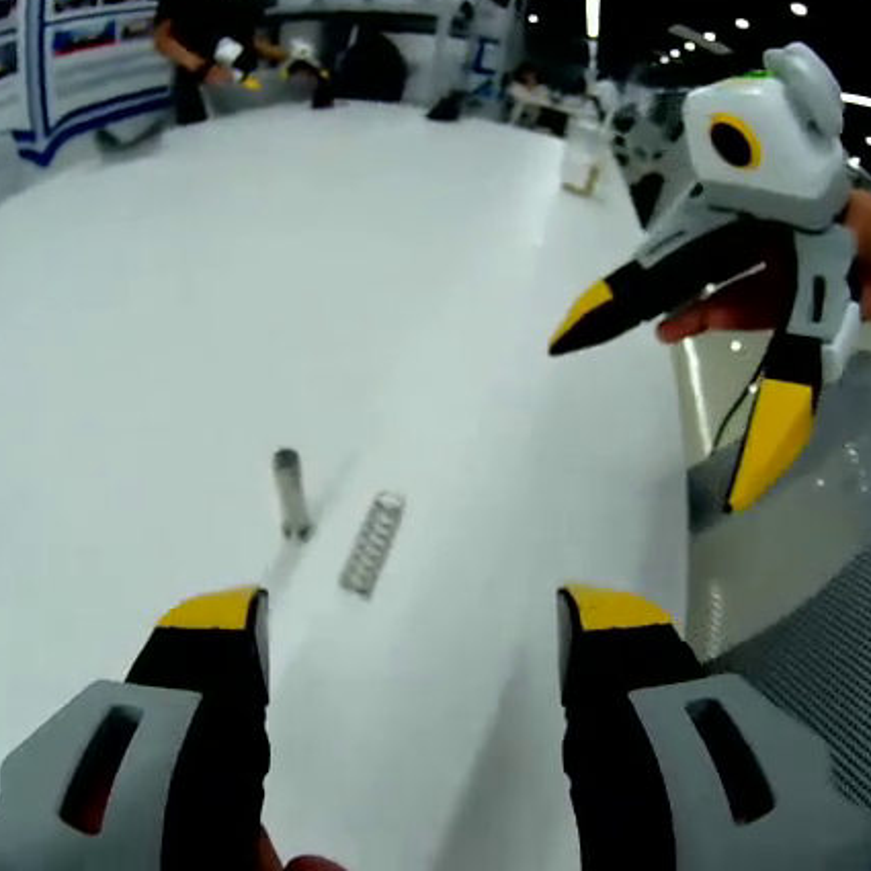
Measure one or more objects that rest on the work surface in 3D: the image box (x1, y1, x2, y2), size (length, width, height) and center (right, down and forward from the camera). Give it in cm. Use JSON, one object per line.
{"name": "metal cylinder", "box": [273, 449, 312, 541], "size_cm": [1.2, 1.0, 5.8], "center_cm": [-6.1, 3.1, 18.2]}

